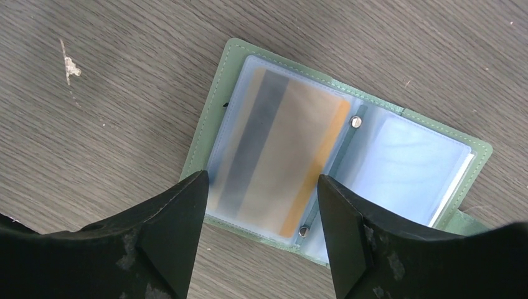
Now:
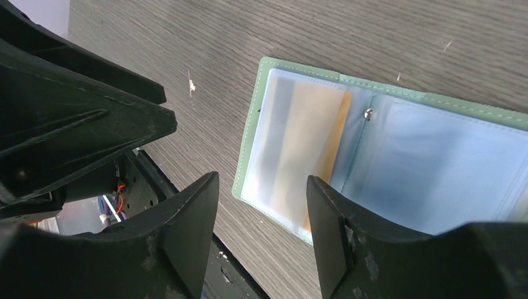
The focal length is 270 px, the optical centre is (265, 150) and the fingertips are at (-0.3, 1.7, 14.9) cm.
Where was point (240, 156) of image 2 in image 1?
[185, 167]
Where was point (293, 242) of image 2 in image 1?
[254, 262]
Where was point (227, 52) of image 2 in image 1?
[155, 30]
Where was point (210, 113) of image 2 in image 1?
[117, 114]
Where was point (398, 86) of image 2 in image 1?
[382, 99]
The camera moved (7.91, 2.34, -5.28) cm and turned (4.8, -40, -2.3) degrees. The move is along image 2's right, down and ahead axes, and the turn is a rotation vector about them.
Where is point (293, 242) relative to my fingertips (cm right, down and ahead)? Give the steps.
Same point in image 1: (254, 262)
Lens distortion: small
Corrected for the turn = (254, 262) rotated by (-4.8, 40, 2.3) degrees = (471, 328)
Shift in x = 471 - 293 = 178 px
Pixels from centre = 471 - 265 = 206 px
Depth = (focal length × move right - pixels from centre × move ahead) / shift = (270 × 7.91 - 206 × (-5.28)) / 178 = (2135.7 - (-1087.68)) / 178 = 3223.38 / 178 = 18.1 cm
Right of the camera = (x - centre x) × depth / focal length = (293 - 265) × 18.1 / 270 = 1.9 cm
Down from the camera = (y - centre y) × depth / focal length = (242 - 150) × 18.1 / 270 = 6.2 cm
From the fingertips = (right, down, depth) - fingertips = (1.9, 6.2, 18.1) - (-0.3, 1.7, 14.9) = (2.2, 4.5, 3.2) cm
Between the fingers? no
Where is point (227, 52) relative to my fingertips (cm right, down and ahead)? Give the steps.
Same point in image 1: (155, 30)
Lens distortion: small
Corrected for the turn = (155, 30) rotated by (-4.8, 40, 2.3) degrees = (357, 59)
Shift in x = 357 - 227 = 130 px
Pixels from centre = 357 - 265 = 92 px
Depth = (focal length × move right - pixels from centre × move ahead) / shift = (270 × 7.91 - 92 × (-5.28)) / 130 = (2135.7 - (-485.76)) / 130 = 2621.46 / 130 = 20.2 cm
Right of the camera = (x - centre x) × depth / focal length = (227 - 265) × 20.2 / 270 = -2.8 cm
Down from the camera = (y - centre y) × depth / focal length = (52 - 150) × 20.2 / 270 = -7.3 cm
From the fingertips = (right, down, depth) - fingertips = (-2.8, -7.3, 20.2) - (-0.3, 1.7, 14.9) = (-2.5, -9.0, 5.3) cm
Between the fingers? no
